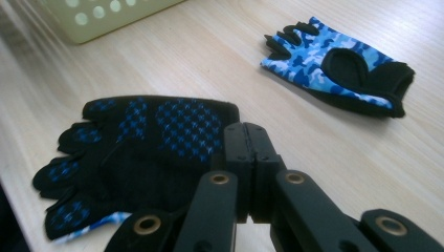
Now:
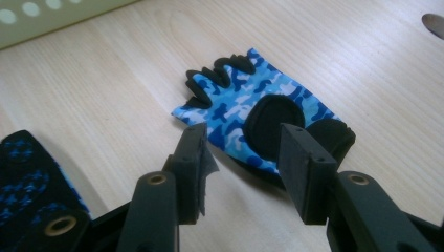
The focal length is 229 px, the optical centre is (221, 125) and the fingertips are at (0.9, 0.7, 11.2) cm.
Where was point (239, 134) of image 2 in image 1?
[320, 72]
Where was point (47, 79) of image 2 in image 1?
[157, 46]
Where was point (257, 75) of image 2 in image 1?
[320, 35]
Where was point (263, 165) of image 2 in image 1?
[344, 91]
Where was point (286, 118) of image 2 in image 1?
[350, 65]
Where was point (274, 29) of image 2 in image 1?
[325, 5]
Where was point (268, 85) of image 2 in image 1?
[331, 43]
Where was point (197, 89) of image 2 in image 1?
[277, 46]
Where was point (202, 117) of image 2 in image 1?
[286, 64]
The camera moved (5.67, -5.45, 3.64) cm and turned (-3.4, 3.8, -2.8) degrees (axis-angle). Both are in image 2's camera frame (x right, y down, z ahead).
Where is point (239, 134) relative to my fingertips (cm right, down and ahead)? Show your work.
In image 1: (320, 72)
Lens distortion: small
Corrected for the turn = (320, 72) rotated by (3.4, -3.8, 2.8) degrees = (307, 64)
Disparity in y = 64 − 134 = -70 px
Pixels from centre = 64 − 125 = -61 px
Depth = (focal length × move down − pixels from centre × move ahead) ÷ disparity = (229 × (-5.45) − (-61) × 3.64) ÷ (-70) = (-1248.05 − (-222.04)) ÷ (-70) = -1026.01 ÷ (-70) = 14.7 cm
Right of the camera = (x − centre x) × depth ÷ focal length = (239 − 221) × 14.7 ÷ 229 = 1.2 cm
Down from the camera = (y − centre y) × depth ÷ focal length = (134 − 125) × 14.7 ÷ 229 = 0.6 cm
Offset = (right, down, depth) − fingertips = (1.2, 0.6, 14.7) − (0.9, 0.7, 11.2) = (0.3, -0.1, 3.5) cm
Would closing now pinch that exact spot? no
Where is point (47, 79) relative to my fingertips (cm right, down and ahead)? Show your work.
In image 1: (157, 46)
Lens distortion: small
Corrected for the turn = (157, 46) rotated by (3.4, -3.8, 2.8) degrees = (143, 25)
Disparity in x = 143 − 47 = 96 px
Pixels from centre = 143 − 221 = -78 px
Depth = (focal length × move right − pixels from centre × move ahead) ÷ disparity = (229 × 5.67 − (-78) × 3.64) ÷ 96 = (1298.43 − (-283.92)) ÷ 96 = 1582.35 ÷ 96 = 16.5 cm
Right of the camera ≈ -12.7 cm
Down from the camera ≈ -3.4 cm
Offset = (right, down, depth) − fingertips = (-12.7, -3.4, 16.5) − (0.9, 0.7, 11.2) = (-13.6, -4.1, 5.3) cm
Would closing now pinch that exact spot? no
